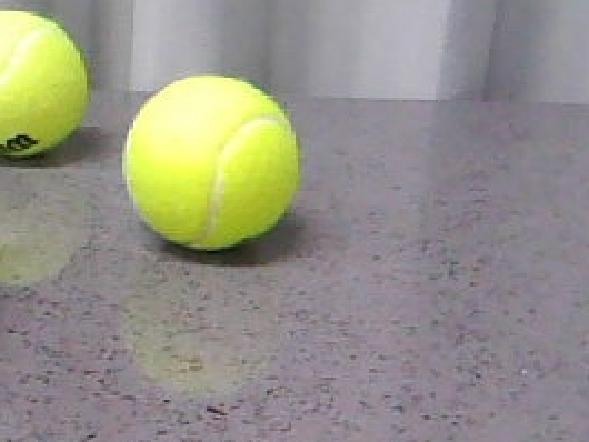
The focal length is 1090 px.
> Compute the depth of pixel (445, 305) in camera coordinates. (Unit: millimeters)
398 millimeters
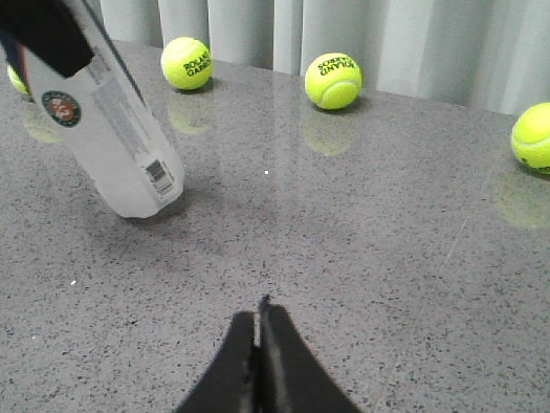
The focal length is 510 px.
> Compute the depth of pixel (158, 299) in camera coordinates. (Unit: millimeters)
369 millimeters
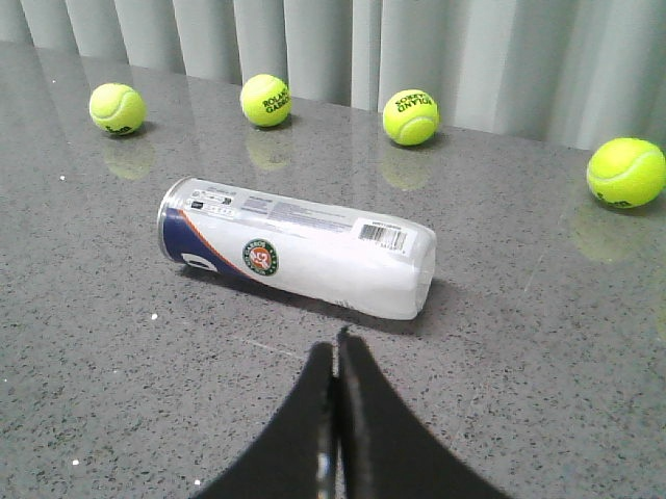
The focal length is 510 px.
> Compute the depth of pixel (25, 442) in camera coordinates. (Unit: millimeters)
303 millimeters
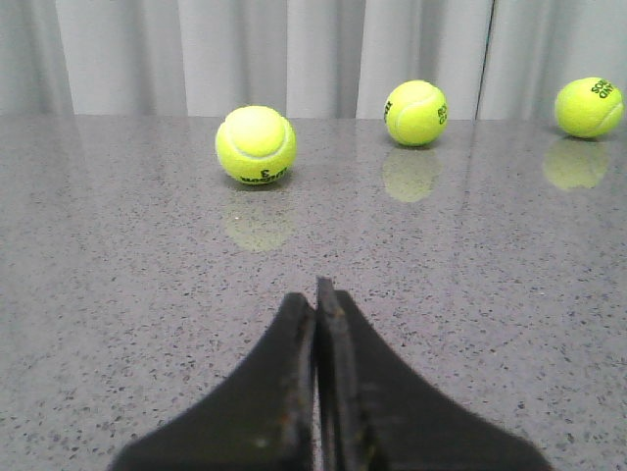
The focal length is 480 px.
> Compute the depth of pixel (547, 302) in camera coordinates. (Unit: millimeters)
266 millimeters
